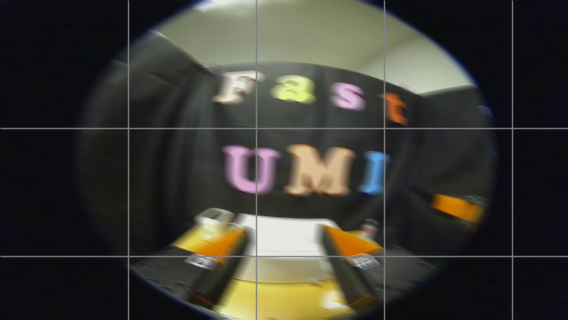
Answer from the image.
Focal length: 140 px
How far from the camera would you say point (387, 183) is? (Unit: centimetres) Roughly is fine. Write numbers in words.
seventy-three centimetres

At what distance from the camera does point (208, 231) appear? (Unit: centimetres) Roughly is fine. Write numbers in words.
fifty-four centimetres

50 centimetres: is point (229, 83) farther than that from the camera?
yes

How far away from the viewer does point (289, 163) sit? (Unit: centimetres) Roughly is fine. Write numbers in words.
seventy-seven centimetres

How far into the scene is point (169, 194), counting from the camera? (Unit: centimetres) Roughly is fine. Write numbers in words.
sixty-five centimetres

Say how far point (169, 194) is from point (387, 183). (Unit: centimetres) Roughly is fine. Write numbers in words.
one hundred thirty-eight centimetres

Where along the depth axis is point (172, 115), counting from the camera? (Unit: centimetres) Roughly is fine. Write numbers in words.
sixty-four centimetres

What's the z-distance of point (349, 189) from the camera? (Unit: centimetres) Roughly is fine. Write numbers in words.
seventy-five centimetres

